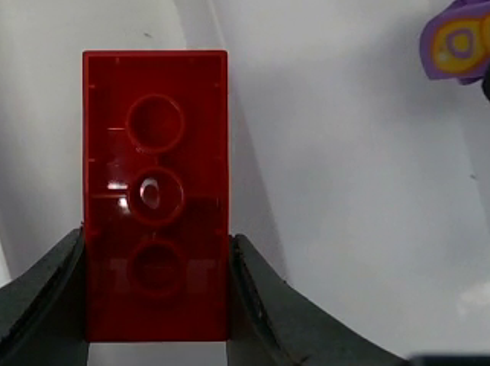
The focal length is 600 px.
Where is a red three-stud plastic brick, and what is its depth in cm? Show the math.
Location: (157, 179)
Edge pixels: (156, 52), (156, 340)
Size in pixels = 340 - 52 = 288 px
True size ≈ 6.2 cm
Depth = focal length * true size / size in pixels = 600 * 6.2 / 288 = 12.9 cm
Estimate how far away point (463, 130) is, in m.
0.238
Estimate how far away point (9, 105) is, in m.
0.198
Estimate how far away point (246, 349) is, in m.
0.102
